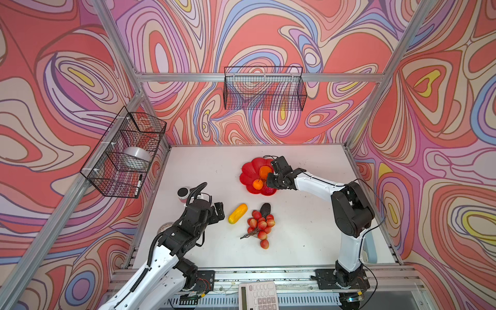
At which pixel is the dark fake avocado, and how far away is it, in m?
(265, 209), 0.909 m
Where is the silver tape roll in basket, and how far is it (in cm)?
(134, 158), 71.2 cm
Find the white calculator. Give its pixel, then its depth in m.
(260, 293), 0.701 m
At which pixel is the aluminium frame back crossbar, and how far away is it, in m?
(140, 78), 0.908 m
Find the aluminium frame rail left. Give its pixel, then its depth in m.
(138, 102), 0.898 m
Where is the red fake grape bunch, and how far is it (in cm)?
(258, 226), 80.9 cm
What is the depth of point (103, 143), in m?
0.713
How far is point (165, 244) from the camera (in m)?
0.516
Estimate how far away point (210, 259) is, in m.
0.809
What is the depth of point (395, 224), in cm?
87.3
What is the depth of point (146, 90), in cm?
98.6
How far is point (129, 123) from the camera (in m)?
0.830
